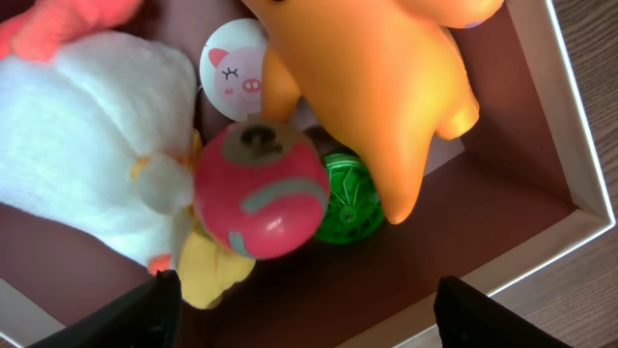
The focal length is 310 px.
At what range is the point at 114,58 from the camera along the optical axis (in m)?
0.107

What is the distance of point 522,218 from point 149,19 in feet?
0.630

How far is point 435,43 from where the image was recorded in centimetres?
11.0

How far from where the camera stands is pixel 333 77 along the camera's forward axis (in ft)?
0.372

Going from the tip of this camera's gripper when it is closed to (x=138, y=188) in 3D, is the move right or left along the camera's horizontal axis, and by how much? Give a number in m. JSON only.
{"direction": "left", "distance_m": 0.062}

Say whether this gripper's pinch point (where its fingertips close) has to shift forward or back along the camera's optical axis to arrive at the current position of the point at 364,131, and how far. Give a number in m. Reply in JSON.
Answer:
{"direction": "forward", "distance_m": 0.023}

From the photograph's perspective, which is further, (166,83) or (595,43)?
(595,43)

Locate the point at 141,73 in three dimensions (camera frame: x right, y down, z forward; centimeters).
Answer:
(-6.1, -3.6, 11.2)

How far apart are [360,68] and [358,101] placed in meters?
0.011

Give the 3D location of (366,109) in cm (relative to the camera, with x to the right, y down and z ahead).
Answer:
(2.0, -2.4, 11.4)

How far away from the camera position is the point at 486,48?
0.358 ft

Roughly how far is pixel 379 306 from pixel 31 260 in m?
0.143

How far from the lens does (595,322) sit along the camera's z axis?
254 millimetres

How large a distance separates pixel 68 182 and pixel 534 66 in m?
0.154

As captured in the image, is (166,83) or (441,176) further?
(441,176)

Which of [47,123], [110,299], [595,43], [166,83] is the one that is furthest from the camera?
[595,43]

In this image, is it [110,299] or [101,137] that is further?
[110,299]

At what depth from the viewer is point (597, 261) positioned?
231 mm

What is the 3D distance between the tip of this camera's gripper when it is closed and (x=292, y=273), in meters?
0.103

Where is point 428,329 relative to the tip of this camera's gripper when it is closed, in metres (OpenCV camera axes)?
(0.046, 0.025, 0.023)

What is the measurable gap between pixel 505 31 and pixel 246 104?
0.384ft

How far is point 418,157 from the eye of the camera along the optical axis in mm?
121

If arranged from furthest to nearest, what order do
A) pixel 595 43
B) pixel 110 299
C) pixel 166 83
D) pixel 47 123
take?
1. pixel 595 43
2. pixel 110 299
3. pixel 166 83
4. pixel 47 123

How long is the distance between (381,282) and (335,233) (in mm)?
40

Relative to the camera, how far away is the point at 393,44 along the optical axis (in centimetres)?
10.6

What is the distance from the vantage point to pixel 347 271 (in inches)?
6.63

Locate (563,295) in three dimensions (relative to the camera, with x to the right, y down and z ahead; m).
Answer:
(0.196, 0.093, 0.241)
